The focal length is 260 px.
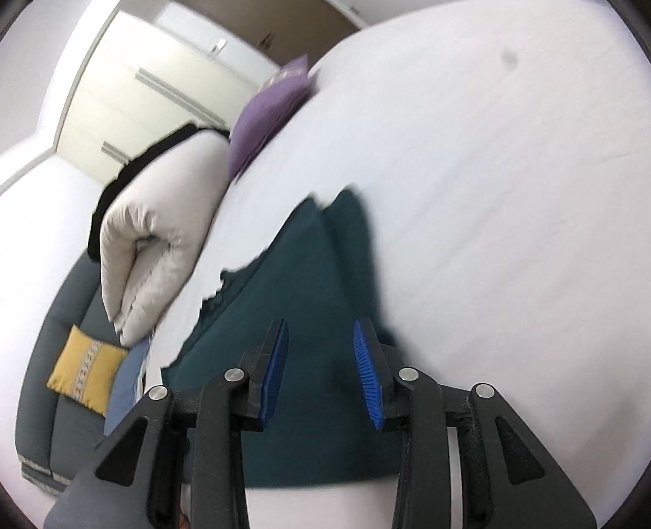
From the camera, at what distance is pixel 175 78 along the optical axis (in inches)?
51.80

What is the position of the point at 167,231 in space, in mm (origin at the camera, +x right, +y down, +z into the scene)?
(-374, -77, 528)

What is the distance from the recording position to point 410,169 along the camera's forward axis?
6.65 inches

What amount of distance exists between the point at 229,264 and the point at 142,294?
1.705ft

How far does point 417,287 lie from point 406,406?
71 millimetres

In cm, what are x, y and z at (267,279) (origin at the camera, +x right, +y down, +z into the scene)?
(-5.3, 1.3, 23.2)

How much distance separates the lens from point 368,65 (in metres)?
0.361

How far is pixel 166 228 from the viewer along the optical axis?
0.526 m

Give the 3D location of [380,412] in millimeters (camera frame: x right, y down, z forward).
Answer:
(16, 44, 66)

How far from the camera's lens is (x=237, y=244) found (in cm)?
39.3

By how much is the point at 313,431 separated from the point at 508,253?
0.139 metres

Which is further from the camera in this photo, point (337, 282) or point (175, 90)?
point (175, 90)

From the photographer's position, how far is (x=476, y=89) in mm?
143

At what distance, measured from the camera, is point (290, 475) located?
0.119 meters

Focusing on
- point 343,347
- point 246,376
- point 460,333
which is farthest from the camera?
point 343,347

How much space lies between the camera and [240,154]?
66.4 cm

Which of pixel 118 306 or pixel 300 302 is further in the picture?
pixel 118 306

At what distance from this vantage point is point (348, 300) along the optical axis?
0.159m

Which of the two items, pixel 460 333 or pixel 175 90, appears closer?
pixel 460 333

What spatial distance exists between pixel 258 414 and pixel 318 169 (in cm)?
27.6

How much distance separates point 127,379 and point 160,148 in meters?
0.910

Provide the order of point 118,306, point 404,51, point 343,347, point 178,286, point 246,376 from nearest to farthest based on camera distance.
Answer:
point 246,376, point 343,347, point 404,51, point 178,286, point 118,306

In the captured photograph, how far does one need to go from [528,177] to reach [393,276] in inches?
3.69
